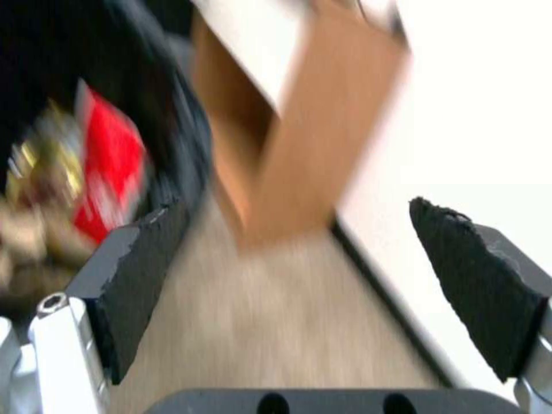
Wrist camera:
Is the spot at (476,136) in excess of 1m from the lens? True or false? False
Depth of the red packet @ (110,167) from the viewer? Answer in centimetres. It's 32.6cm away.
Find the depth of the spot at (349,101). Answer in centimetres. Estimated at 58.7cm.
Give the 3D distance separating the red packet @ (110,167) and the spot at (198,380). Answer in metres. About 0.292m, straight-line.
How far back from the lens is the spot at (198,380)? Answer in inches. Approximately 18.2in.
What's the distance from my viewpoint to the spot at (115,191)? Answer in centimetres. 32.8cm or so.
